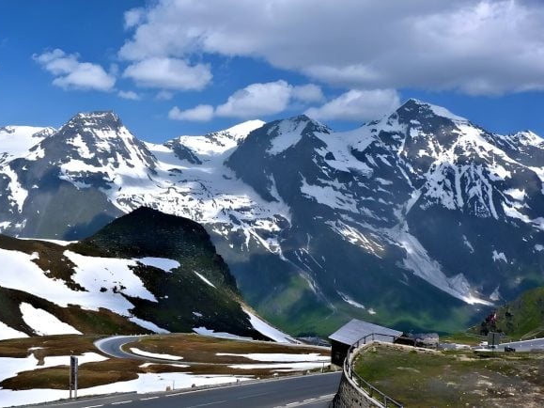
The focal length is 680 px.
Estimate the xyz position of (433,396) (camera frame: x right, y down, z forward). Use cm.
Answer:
(1153, 1373, 4896)

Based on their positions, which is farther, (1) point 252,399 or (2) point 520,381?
(1) point 252,399

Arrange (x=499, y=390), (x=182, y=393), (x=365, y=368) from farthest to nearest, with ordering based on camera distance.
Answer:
(x=182, y=393)
(x=365, y=368)
(x=499, y=390)

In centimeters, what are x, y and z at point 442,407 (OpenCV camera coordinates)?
(1145, 1364, 4595)

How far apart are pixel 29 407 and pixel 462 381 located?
120 ft

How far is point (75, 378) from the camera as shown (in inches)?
2603

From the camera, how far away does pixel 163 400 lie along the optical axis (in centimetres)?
6449

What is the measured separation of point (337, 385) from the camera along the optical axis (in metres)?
77.5

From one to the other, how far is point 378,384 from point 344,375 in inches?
122

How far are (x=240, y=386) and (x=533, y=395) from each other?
37.1m

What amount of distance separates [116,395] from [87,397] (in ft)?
9.09

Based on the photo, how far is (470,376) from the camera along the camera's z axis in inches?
2118

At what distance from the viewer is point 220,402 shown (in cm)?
6285

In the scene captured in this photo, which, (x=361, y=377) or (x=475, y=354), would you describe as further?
(x=475, y=354)

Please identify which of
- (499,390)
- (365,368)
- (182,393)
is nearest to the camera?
(499,390)

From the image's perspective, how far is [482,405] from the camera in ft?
151

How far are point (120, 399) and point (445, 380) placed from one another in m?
30.6

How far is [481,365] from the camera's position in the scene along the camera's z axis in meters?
58.1

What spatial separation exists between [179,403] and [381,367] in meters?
18.5

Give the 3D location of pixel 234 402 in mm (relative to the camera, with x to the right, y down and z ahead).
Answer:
(-3480, 18390, 63033)

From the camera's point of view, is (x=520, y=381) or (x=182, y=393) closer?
(x=520, y=381)

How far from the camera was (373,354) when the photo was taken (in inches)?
2614

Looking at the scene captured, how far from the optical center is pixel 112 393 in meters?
71.0
